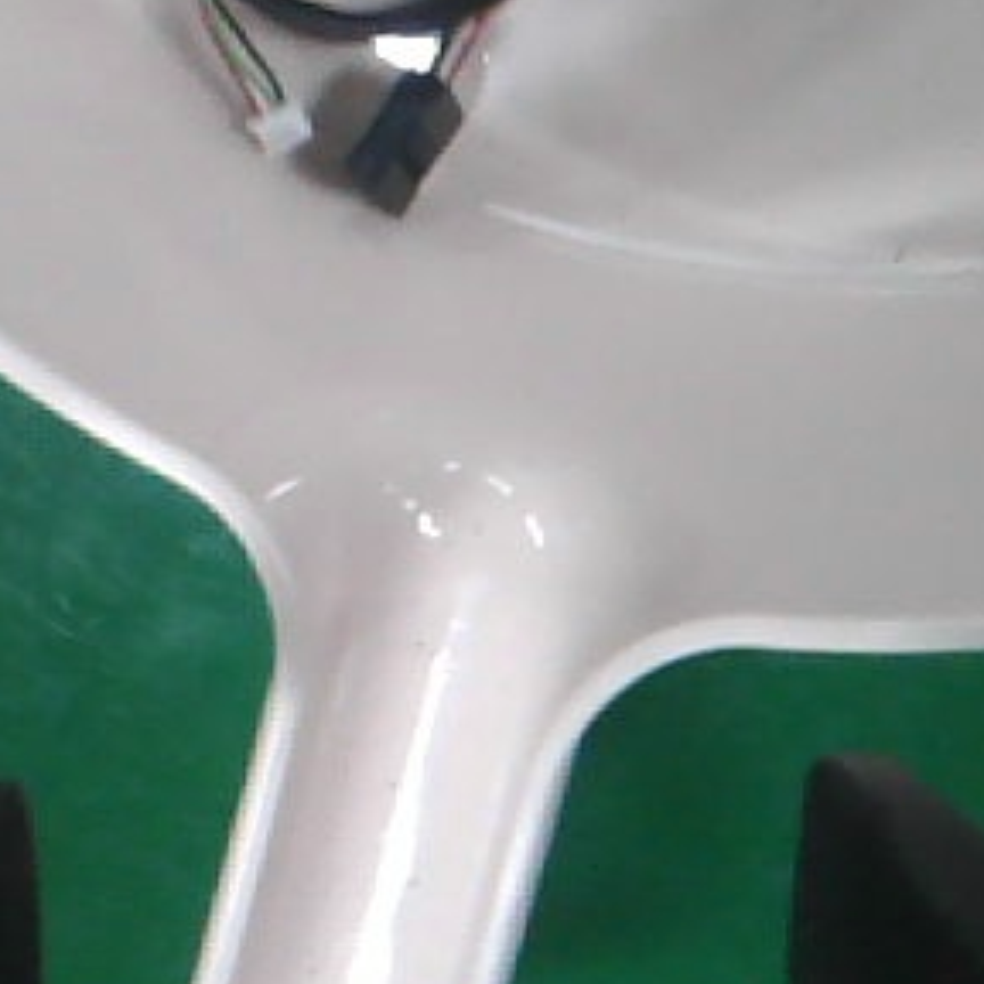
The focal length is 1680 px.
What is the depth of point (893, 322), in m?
0.19
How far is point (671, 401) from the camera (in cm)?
17.9
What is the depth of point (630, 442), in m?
0.17
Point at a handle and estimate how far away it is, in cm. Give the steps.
Location: (442, 606)
Edge pixels: (220, 897), (511, 959)
Apparent span = √((511 - 220)² + (959 - 897)²) = 298 px
Physical span ≈ 2.9 cm
Depth = focal length · physical span / apparent span = 1680 · 2.9 / 298 = 16.3 cm
